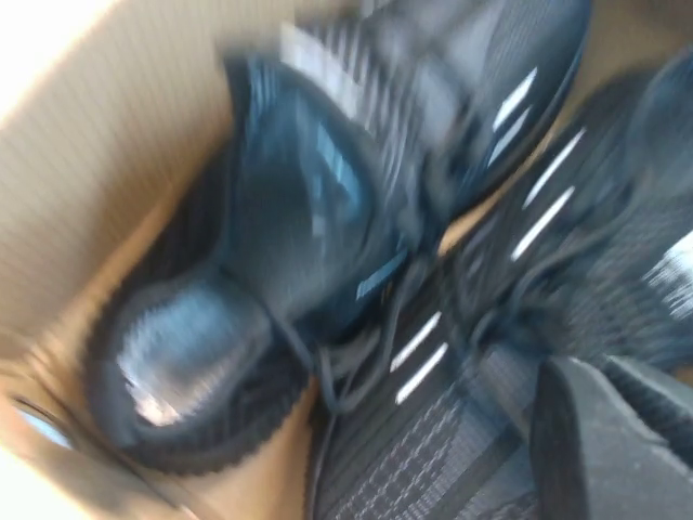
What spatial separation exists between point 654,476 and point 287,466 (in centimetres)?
21.6

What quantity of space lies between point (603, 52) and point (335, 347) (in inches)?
8.37

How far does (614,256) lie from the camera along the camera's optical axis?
22.8 centimetres

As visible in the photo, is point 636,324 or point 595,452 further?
point 636,324

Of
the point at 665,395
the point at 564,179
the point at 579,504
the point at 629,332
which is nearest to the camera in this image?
the point at 579,504

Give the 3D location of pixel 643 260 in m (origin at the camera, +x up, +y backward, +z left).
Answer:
(0.005, -0.226, -0.103)

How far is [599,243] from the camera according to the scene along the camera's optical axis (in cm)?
23.1

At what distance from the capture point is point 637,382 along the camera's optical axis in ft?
0.330

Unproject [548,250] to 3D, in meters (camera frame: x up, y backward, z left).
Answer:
(0.009, -0.238, -0.074)

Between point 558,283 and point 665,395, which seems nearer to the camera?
point 665,395

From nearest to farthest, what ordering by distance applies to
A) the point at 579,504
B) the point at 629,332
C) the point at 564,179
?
the point at 579,504 < the point at 629,332 < the point at 564,179

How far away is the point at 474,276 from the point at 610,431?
6.37 inches

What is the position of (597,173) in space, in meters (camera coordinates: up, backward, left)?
(0.037, -0.240, -0.092)

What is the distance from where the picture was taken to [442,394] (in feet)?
0.771

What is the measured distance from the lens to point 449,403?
233 mm

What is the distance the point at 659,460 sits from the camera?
8.1cm

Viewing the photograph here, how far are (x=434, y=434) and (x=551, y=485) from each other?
0.132 meters

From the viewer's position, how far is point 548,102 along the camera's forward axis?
279 millimetres

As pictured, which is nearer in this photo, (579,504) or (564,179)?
(579,504)

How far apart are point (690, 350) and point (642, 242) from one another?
3.9cm

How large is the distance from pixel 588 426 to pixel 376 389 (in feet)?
0.520

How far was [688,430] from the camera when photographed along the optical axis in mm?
87

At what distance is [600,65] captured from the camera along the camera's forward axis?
0.331 metres
